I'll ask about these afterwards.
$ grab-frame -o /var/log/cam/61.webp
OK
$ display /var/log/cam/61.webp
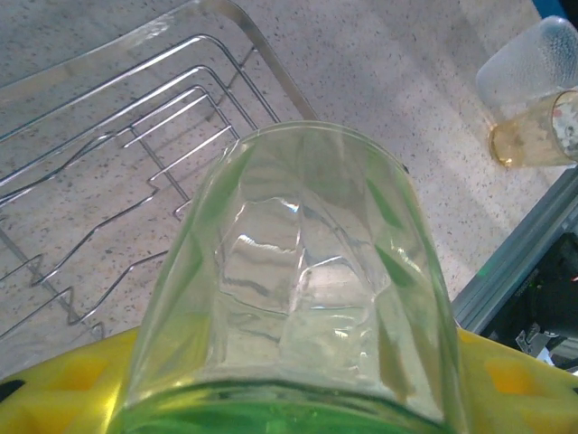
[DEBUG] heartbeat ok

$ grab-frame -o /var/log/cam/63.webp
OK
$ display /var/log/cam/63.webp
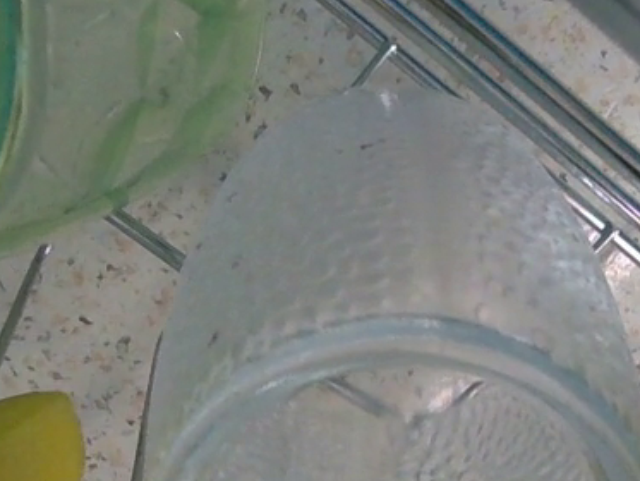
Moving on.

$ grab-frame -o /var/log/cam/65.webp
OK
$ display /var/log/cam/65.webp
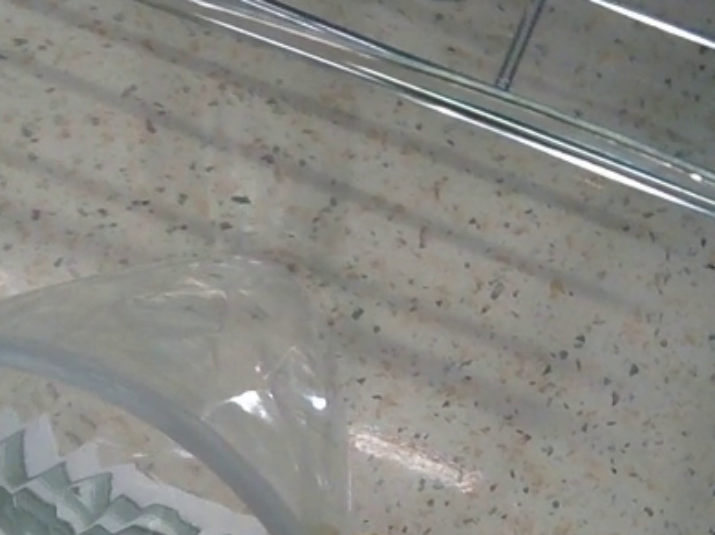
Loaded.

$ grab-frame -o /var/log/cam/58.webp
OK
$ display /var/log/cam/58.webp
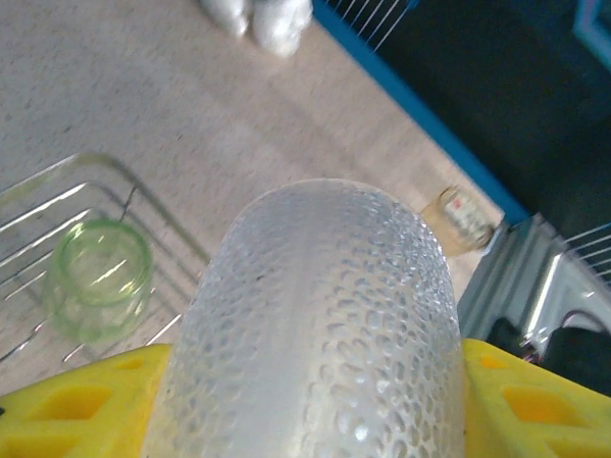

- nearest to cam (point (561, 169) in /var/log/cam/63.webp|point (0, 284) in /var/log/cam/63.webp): Point (561, 169) in /var/log/cam/63.webp.
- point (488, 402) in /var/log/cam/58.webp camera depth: 6.5 cm.
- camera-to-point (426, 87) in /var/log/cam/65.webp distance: 20.4 cm.
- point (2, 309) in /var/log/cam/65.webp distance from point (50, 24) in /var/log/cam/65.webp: 8.5 cm.
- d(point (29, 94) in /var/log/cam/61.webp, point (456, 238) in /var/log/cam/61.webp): 41.5 cm.
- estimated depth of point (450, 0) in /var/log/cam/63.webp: 14.4 cm.
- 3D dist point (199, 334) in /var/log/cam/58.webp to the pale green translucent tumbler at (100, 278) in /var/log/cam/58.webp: 18.8 cm.
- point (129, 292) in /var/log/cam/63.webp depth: 18.0 cm.
